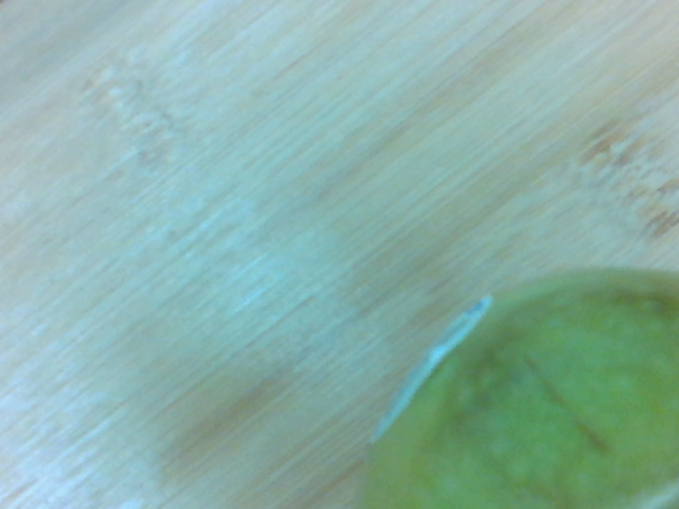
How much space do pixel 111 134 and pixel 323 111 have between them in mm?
32

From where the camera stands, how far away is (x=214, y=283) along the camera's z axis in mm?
173

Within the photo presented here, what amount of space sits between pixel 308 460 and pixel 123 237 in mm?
43

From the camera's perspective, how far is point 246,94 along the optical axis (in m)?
0.174

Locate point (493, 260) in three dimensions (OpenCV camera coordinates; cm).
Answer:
(2.3, 0.1, 17.4)

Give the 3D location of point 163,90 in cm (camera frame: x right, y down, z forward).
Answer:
(-2.7, -2.5, 17.4)

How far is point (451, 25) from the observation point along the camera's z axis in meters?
0.175

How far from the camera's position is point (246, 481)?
17.3 cm

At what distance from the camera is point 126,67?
0.174m

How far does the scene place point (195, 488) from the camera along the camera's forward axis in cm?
17.2

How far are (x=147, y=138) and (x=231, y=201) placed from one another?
1.6cm

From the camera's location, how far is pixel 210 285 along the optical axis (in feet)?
0.567

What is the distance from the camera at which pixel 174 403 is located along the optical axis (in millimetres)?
173

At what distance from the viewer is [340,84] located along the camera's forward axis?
174 mm

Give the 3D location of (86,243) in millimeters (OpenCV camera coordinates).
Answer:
(-38, -2, 173)

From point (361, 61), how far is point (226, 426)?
5.9 cm

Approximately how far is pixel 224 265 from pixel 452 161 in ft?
0.125

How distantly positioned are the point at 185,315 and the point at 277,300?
0.014 metres
